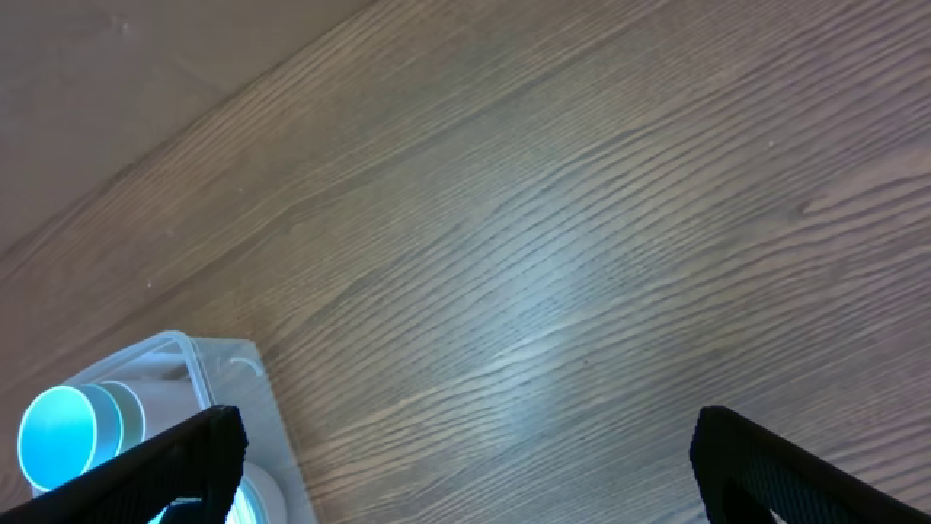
**Question:** State the distance between the gripper fingertips and the blue cup at pixel x=69, y=441. I need it in centimetres.
**Answer:** Measured at the fingertips, my distance to the blue cup at pixel x=69, y=441 is 41.8 cm.

